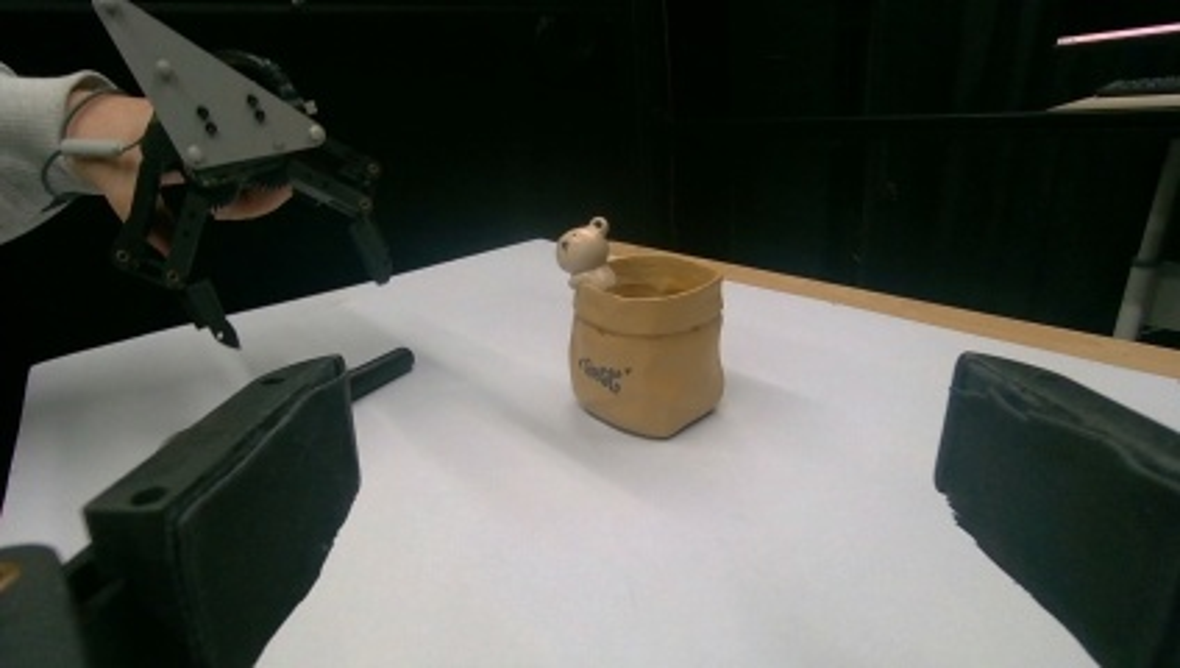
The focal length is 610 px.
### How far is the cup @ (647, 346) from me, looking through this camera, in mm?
Around 290 mm.

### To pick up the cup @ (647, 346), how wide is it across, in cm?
Around 7.9 cm.

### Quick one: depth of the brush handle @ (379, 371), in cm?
Around 39.3 cm.

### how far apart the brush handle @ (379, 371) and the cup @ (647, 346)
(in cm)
Around 19.4 cm.

